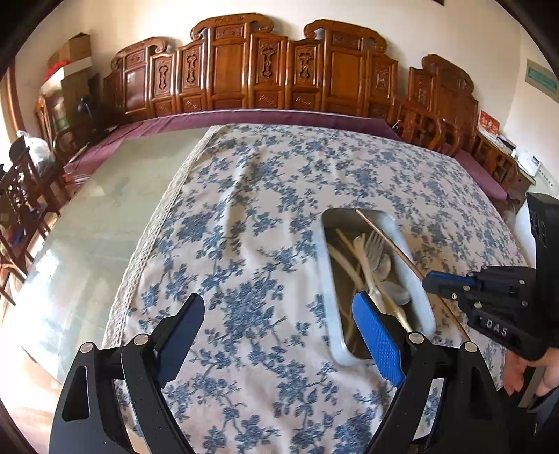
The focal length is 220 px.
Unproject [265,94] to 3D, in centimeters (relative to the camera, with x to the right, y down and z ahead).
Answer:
(-8.4, -86.7, 109.1)

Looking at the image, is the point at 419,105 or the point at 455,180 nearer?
the point at 455,180

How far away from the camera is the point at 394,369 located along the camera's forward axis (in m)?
0.064

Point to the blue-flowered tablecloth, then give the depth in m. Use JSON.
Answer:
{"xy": [266, 195], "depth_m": 0.401}

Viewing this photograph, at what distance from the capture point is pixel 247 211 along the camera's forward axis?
0.373 meters

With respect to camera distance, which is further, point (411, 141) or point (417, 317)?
point (411, 141)

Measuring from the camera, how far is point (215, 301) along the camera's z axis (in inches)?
10.34

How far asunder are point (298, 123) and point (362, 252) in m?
0.899

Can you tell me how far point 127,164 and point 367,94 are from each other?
1323mm

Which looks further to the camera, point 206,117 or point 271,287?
point 206,117

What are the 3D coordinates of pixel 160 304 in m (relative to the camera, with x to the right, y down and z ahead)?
(-0.162, 0.091, 0.251)

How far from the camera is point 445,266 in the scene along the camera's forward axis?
1.003ft

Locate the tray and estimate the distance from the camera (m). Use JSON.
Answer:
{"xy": [327, 279], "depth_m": 0.250}

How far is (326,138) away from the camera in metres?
0.594

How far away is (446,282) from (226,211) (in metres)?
0.334

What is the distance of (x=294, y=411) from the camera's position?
0.177 metres

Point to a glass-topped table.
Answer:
(87, 223)

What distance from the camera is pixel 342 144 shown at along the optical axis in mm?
573

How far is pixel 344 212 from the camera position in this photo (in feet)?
1.015

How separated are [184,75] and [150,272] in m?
1.371
